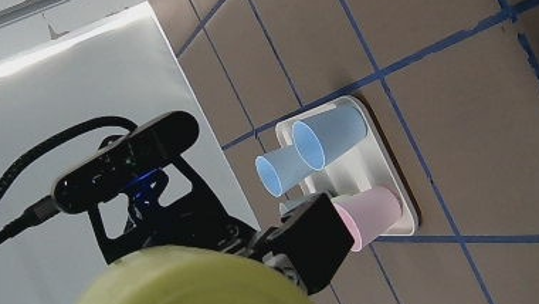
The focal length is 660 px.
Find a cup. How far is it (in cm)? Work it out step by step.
Location: (325, 134)
Opposite edges: (298, 153), (358, 110)
Span in the image = sqrt((358 - 298)^2 + (153 - 110)^2) = 74 px
Actual span ≈ 10.5 cm
Distance from the camera = focal length * actual span / span in the image = 660 * 10.5 / 74 = 93.6 cm
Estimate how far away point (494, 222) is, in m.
0.783
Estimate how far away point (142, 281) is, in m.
0.152
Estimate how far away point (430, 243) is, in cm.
92.9
